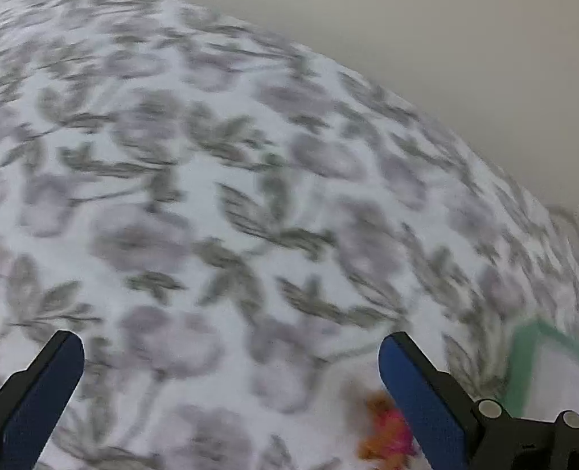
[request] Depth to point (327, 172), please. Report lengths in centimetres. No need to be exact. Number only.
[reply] 29
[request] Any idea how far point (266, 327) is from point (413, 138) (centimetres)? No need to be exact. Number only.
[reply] 24
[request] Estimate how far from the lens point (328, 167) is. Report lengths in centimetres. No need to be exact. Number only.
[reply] 29
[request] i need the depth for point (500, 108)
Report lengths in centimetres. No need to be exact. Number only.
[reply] 34
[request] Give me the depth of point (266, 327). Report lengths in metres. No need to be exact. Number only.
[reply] 0.22
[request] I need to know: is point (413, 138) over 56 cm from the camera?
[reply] No.
